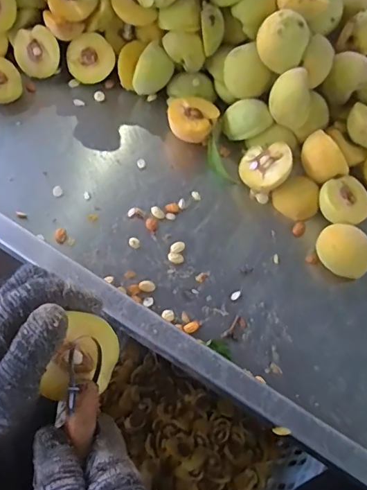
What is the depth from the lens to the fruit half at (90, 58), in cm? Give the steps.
Edge pixels: (90, 32), (90, 84)
Actual size parallel to the image plane ≈ 7.1 cm
Size in pixels = 84 - 32 = 52 px
Focal length ≈ 450 px
Distance = focal length × actual size / size in pixels = 450 × 7.1 / 52 = 61.4 cm
